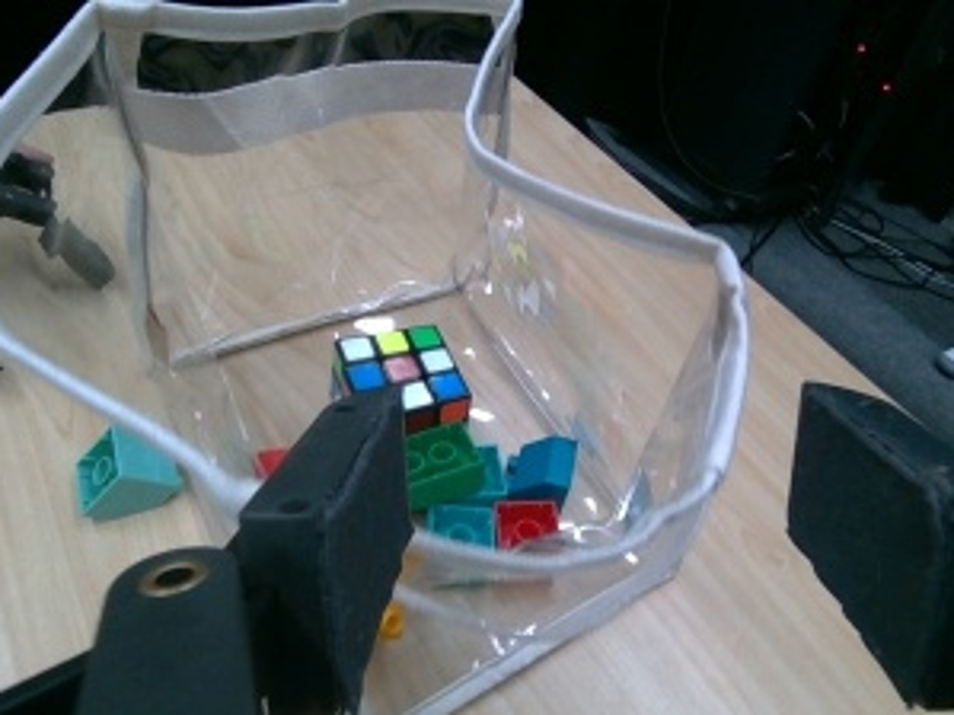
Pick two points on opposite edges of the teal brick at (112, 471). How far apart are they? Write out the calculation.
Real size ≈ 4.3 cm
Endpoints: (90, 449), (151, 510)
Size in pixels = √((151 - 90)² + (510 - 449)²) = 86 px
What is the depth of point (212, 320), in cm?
42.1
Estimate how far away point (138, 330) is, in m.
0.356
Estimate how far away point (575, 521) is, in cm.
37.5
